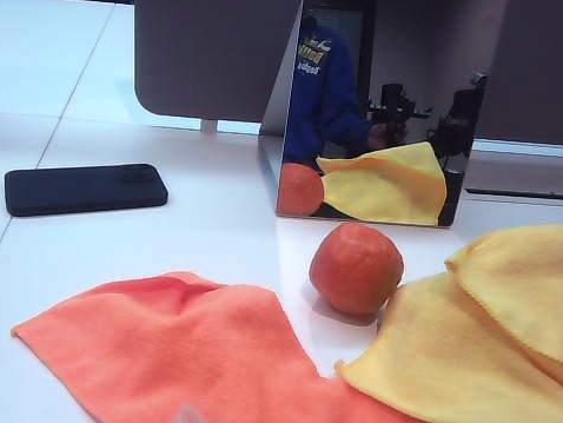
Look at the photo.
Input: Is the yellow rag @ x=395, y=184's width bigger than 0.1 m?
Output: no
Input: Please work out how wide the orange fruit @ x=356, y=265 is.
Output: 0.067 m
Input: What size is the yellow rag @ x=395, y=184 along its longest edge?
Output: 0.127 m
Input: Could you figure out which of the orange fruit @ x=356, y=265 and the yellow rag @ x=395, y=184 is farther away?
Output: the yellow rag
